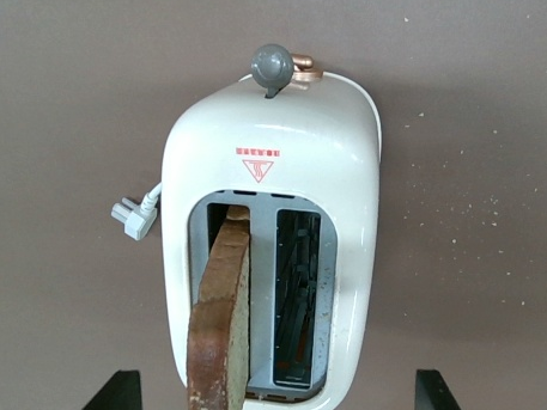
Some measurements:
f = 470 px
Query: the depth at the spot at pixel [460, 104] in cm?
Result: approximately 37.4cm
Query: Let me know the depth of the toaster located at [269, 170]. Use cm.
Result: approximately 25.4cm
Query: How far off is the spot at pixel [381, 409] from the toaster located at [269, 170] in cm?
Result: approximately 36.8cm
Query: does the camera sit more than 15cm from the spot at pixel [534, 26]
Answer yes or no.
Result: yes
Query: 50cm — is the spot at pixel [400, 230] closer than that to the camera? Answer yes or no.
Result: yes
Query: Does the spot at pixel [395, 181] appear closer to the camera than the spot at pixel [381, 409] in this picture? Answer yes or no.
Result: yes
